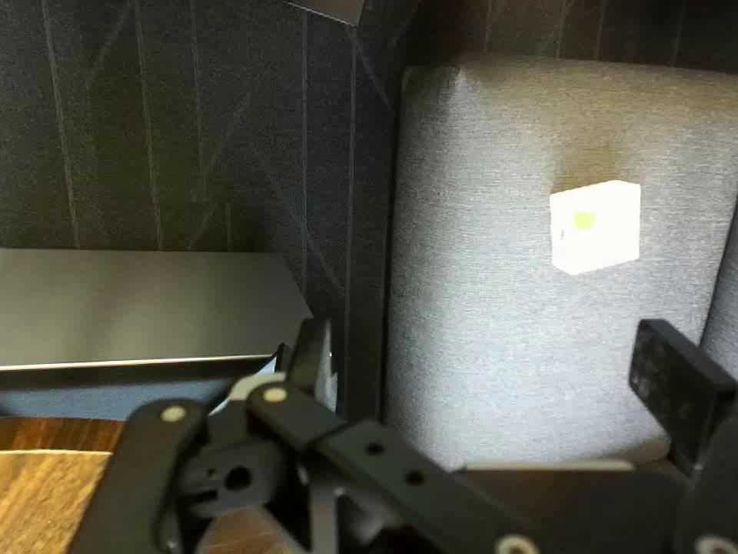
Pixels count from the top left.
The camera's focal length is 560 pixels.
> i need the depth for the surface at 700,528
7.2 centimeters
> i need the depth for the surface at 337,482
9.0 centimeters
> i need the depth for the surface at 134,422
10.6 centimeters
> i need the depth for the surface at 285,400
11.4 centimeters
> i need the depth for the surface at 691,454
12.9 centimeters
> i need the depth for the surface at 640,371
15.6 centimeters
